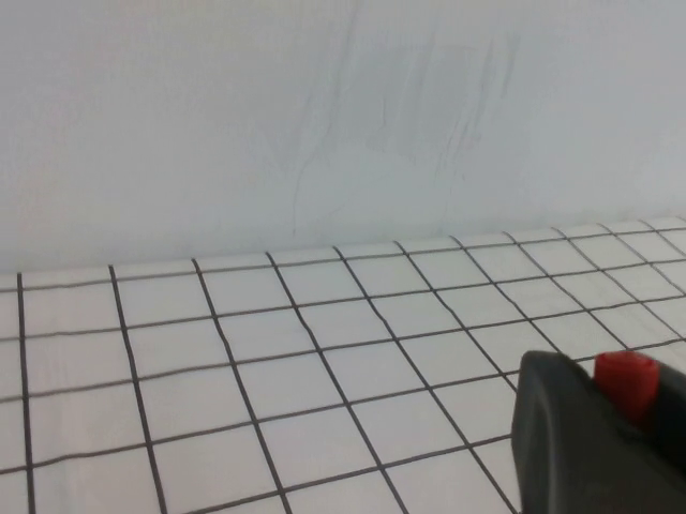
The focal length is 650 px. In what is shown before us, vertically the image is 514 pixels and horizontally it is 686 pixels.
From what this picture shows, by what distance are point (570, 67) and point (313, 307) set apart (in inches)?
9.54

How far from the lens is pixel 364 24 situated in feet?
1.238

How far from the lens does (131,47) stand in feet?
1.113

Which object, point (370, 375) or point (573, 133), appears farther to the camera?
point (573, 133)

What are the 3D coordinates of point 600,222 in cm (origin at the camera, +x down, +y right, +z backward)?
(-3.7, 22.5, -55.6)

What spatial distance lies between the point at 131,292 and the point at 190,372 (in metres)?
0.079

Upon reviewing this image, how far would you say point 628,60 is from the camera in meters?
0.462

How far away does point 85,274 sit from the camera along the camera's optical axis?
398 mm

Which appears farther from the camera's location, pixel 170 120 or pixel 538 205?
pixel 538 205

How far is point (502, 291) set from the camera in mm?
449

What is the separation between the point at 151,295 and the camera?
391 millimetres

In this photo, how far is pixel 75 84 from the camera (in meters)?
0.341

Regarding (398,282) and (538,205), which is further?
(538,205)

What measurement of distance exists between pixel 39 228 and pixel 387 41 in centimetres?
23.2

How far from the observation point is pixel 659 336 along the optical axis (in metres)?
0.427

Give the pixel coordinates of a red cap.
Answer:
(626, 380)

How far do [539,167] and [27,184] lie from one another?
352 millimetres

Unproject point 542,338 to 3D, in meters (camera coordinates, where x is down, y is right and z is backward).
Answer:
(0.046, 0.129, -0.409)
